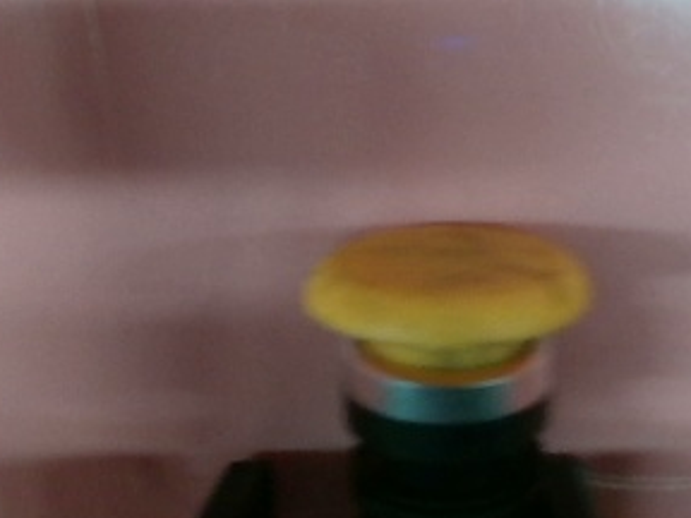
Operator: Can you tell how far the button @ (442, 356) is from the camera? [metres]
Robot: Looks like 0.126 metres.
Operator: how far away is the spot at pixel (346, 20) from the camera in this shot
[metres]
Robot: 0.138 metres, roughly.
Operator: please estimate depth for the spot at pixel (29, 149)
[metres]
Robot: The depth is 0.152 metres.
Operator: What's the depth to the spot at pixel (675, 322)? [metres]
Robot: 0.143 metres, roughly.
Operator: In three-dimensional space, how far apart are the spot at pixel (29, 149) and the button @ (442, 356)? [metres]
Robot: 0.074 metres
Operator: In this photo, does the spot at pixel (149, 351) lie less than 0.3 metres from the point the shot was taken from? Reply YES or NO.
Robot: YES.
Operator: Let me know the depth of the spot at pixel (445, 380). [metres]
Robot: Estimated at 0.125 metres.
